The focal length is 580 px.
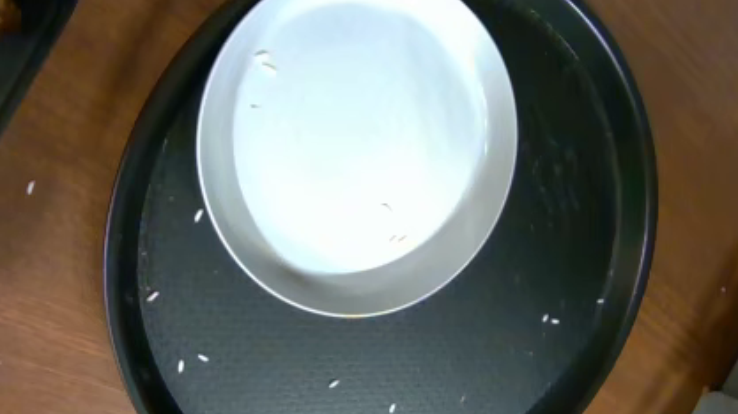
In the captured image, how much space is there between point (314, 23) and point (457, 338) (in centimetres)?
21.7

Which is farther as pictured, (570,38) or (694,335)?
(694,335)

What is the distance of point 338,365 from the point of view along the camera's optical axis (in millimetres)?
347

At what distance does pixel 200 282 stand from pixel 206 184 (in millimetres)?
53

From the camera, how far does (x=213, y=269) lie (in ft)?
1.00

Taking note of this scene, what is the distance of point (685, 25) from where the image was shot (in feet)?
1.39

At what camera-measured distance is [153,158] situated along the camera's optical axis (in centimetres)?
27.7

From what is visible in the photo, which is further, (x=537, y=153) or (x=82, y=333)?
(x=537, y=153)

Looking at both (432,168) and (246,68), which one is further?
(432,168)

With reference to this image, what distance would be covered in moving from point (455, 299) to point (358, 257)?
79 millimetres

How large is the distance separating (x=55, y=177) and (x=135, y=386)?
10.8 cm

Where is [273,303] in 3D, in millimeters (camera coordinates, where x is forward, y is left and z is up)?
(324, 54, -55)

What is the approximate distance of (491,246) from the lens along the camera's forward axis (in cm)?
38.0

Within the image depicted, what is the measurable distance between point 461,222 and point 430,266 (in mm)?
33

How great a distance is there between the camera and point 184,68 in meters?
0.27

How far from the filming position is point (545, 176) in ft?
1.27

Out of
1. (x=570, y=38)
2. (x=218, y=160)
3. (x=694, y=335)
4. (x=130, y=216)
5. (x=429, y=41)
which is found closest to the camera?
(x=130, y=216)

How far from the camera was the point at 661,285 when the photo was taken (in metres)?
0.46

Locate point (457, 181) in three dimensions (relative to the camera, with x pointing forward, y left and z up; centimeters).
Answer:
(35.5, -5.4, 1.5)

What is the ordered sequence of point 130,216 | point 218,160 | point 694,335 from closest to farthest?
point 130,216 < point 218,160 < point 694,335

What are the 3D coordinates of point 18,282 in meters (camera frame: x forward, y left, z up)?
(0.271, 0.168, -0.036)

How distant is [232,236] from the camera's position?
1.000ft

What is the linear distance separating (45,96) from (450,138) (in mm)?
215
